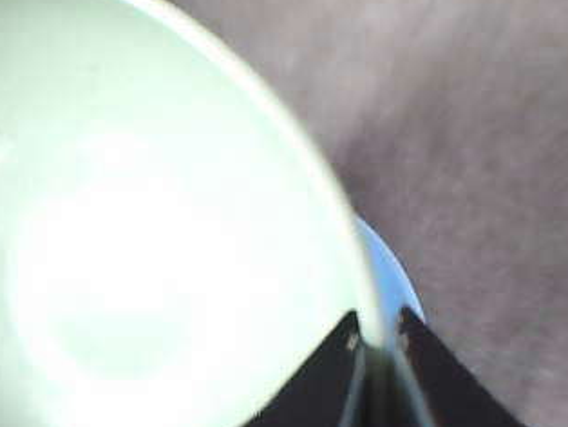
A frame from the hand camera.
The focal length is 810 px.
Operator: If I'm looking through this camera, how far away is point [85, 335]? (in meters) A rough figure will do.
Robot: 0.19m.
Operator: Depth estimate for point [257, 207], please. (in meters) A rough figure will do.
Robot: 0.17m.
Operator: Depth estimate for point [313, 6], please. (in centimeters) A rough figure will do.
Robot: 34cm.
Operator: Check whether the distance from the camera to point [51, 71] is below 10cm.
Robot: No.
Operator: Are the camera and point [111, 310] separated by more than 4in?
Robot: Yes.
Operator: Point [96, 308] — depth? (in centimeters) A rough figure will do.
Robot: 19cm.
